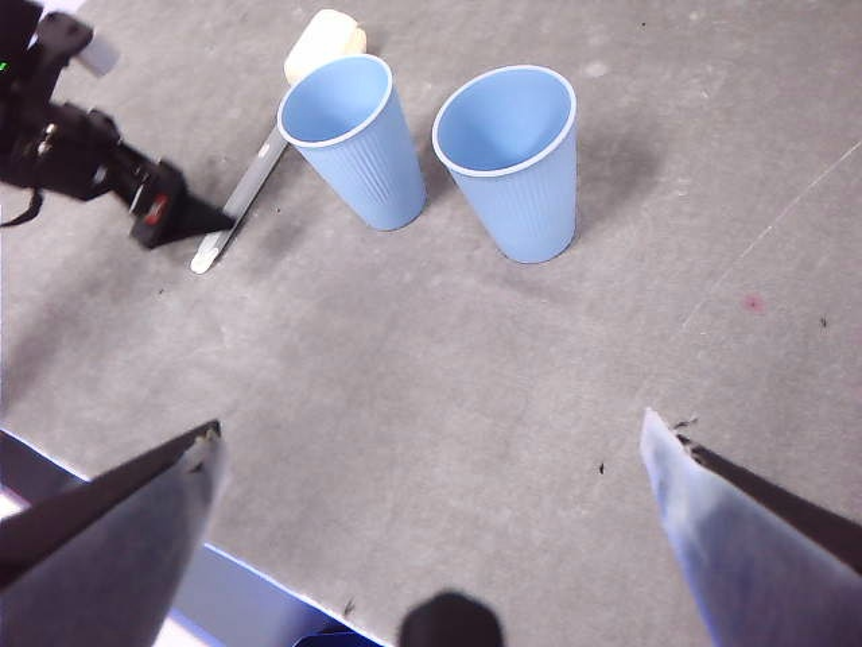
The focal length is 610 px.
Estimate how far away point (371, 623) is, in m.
0.336
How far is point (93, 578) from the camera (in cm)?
8.6
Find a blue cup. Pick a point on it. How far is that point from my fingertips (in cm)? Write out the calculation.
Where the fingertips would meet: at (441, 438), depth: about 13.4 cm
Blue cup: at (504, 131), depth: about 39.1 cm
Ahead = object depth - fingertip depth = 39.1 - 13.4 = 25.7 cm
Right of the fingertips: about 4.0 cm
Down from the fingertips: about -14.8 cm
Distance = sqrt(ahead^2 + right^2 + down^2) = sqrt(25.7^2 + 4.0^2 + (-14.8)^2) = 29.9 cm
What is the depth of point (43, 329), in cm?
54.4
